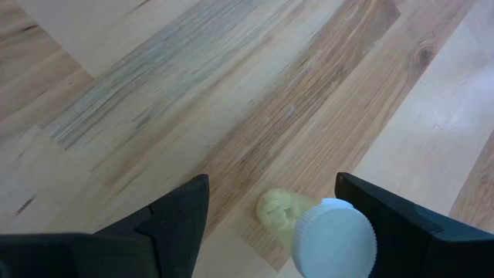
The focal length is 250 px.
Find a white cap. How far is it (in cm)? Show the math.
Position in the image: (335, 243)
Endpoints: (293, 238), (375, 238)
Size in pixels = 375 - 293 = 82 px
Physical size ≈ 2.3 cm
Depth = focal length × physical size / size in pixels = 250 × 2.3 / 82 = 7.0 cm
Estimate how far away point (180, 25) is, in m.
0.12
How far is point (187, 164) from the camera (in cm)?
12.0
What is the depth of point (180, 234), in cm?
7.4
